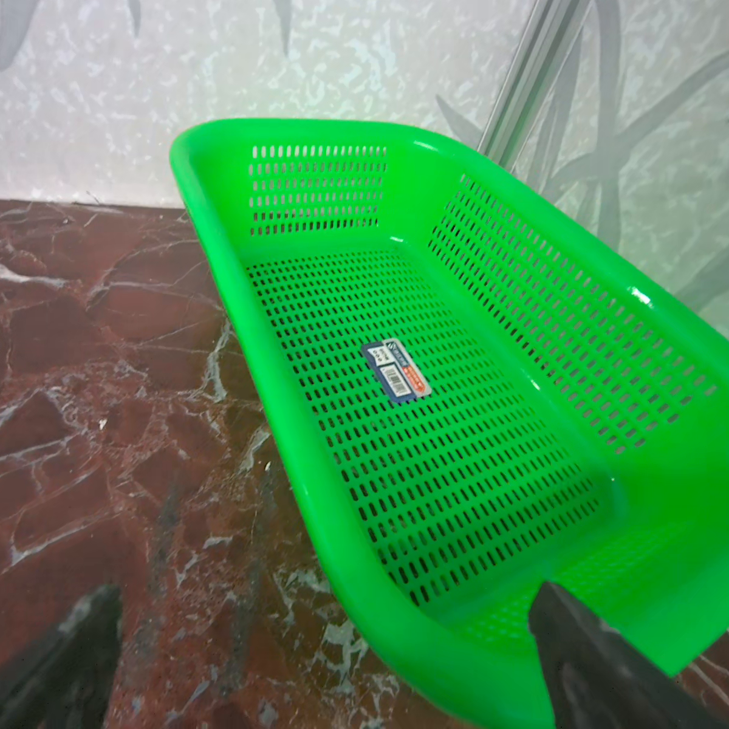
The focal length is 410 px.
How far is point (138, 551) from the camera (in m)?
0.206
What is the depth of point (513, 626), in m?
0.176
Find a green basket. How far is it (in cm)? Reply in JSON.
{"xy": [602, 457], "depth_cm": 28.0}
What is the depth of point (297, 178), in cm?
35.0
